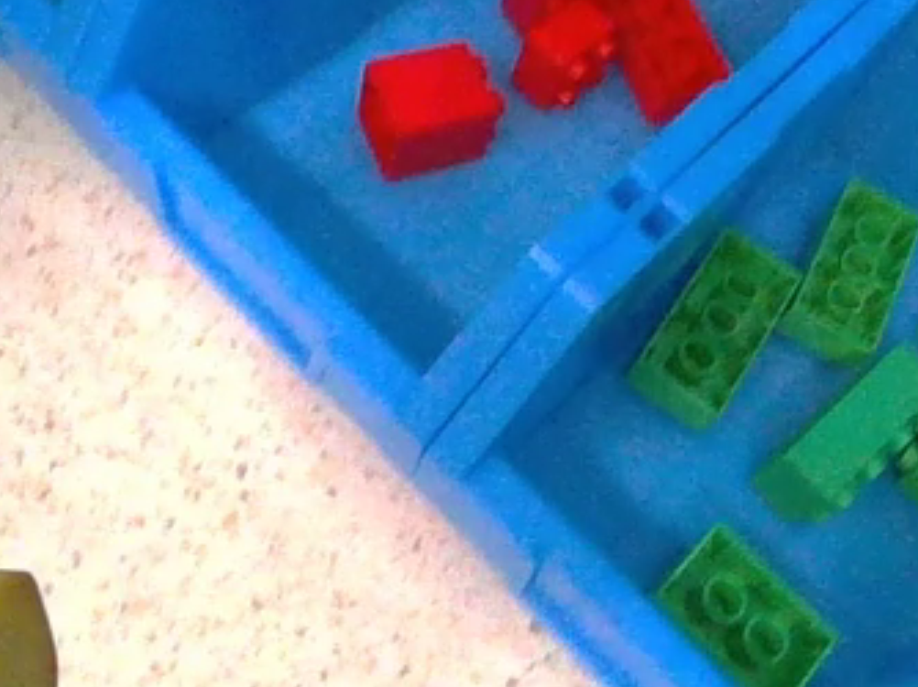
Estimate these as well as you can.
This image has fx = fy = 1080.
Starting at the middle of the photo, does the path to the green studded plastic brick located at (724, 597) head away from or towards the left border?
A: towards B: away from
B
Which of right or left would make the claim 'the green studded plastic brick located at (724, 597) isn't on the gripper's ___' a lie, judging by the camera view?
A: left B: right
B
